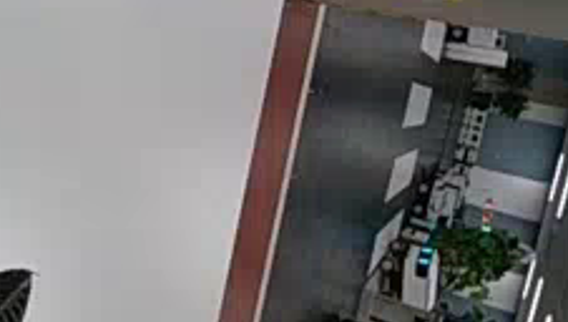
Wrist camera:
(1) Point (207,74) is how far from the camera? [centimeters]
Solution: 40.4 centimeters
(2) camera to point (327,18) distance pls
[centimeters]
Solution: 324.9 centimeters
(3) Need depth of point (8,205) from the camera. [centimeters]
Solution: 26.3 centimeters
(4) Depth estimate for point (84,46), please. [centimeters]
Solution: 28.1 centimeters
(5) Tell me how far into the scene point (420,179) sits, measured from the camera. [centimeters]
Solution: 960.5 centimeters
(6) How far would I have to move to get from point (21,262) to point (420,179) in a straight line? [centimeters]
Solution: 965.1 centimeters
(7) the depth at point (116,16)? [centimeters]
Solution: 29.7 centimeters
